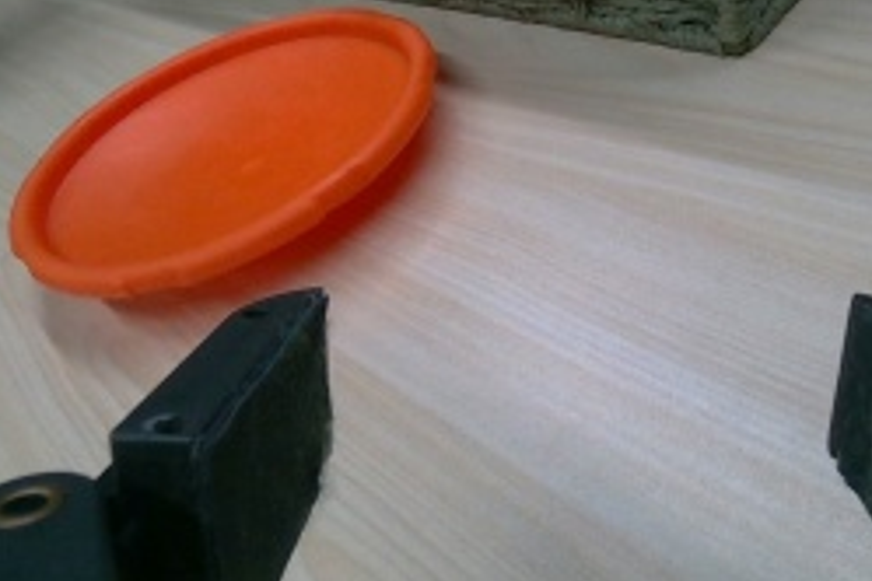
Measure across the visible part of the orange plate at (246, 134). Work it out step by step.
True span ≈ 14.6 cm
Edge pixels: (17, 257), (434, 49)
Span in the image = √((434 - 17)² + (257 - 49)²) = 466 px
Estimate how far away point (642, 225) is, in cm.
19.7
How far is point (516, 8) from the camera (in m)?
0.282
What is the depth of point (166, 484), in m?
0.064
